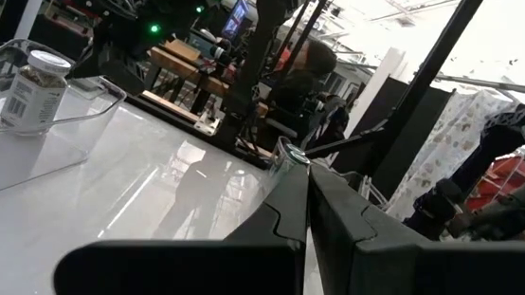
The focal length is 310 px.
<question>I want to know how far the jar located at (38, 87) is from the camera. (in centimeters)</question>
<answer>40.2 cm</answer>
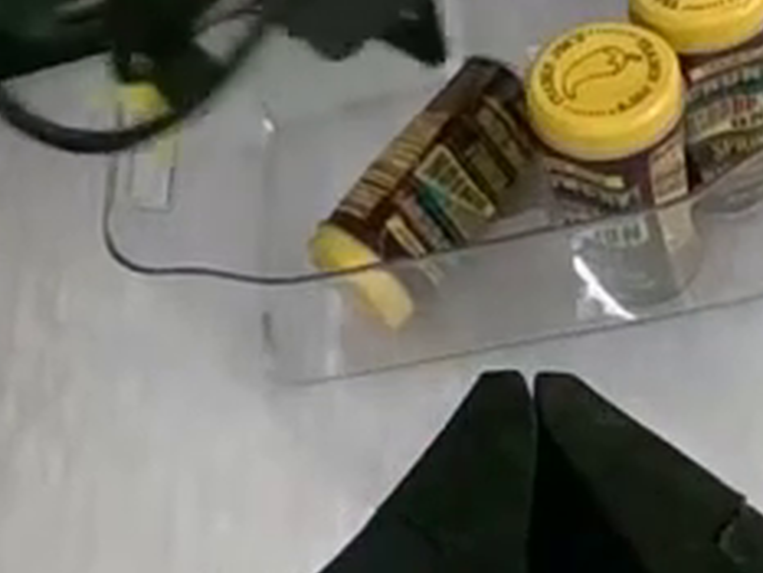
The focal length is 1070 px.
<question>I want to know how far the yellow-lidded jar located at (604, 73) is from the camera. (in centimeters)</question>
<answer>35.0 cm</answer>
